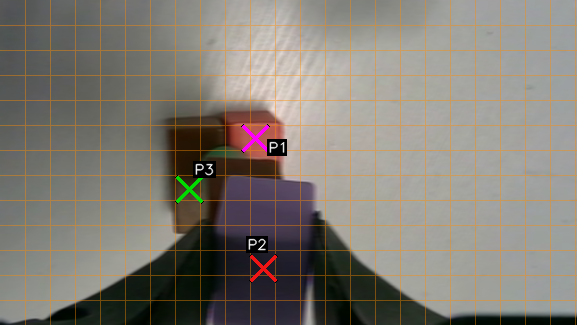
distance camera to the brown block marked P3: 9.8 inches
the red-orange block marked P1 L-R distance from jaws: left by 0.4 inches
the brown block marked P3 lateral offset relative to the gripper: left by 1.8 inches
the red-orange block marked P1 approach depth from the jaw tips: 3.5 inches
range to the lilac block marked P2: 5.4 inches
